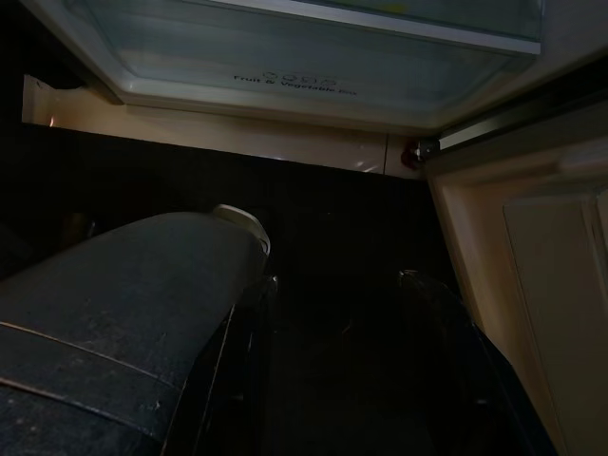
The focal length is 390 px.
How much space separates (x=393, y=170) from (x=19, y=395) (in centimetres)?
61.6

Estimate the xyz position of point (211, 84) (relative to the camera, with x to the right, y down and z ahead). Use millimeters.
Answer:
(-124, -186, 510)

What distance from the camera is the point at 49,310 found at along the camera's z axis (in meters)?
0.089

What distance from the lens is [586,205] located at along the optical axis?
253 millimetres

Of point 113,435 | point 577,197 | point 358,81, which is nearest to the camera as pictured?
point 113,435

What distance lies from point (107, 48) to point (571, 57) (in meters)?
0.484

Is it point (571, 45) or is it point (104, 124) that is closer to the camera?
point (571, 45)

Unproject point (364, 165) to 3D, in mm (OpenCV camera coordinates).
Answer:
(99, -96, 636)

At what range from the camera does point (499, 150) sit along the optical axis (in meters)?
0.414

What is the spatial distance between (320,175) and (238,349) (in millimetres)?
552

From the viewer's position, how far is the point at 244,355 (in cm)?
7.4

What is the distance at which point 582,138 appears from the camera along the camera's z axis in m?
0.301

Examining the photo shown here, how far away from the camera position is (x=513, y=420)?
0.064 meters

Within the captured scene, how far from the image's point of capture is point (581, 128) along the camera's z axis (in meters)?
0.302

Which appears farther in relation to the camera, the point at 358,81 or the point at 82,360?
the point at 358,81

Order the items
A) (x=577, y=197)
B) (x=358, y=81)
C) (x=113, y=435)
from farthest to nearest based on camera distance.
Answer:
(x=358, y=81)
(x=577, y=197)
(x=113, y=435)

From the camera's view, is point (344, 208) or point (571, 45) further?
point (344, 208)

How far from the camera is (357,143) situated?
0.632 metres

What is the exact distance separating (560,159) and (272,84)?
33.9 centimetres

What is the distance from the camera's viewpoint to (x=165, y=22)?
410 mm

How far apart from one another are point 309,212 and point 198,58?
0.892ft

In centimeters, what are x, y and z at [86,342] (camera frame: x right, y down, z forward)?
(-4.8, 2.6, 8.4)

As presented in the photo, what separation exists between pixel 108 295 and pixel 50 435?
37mm
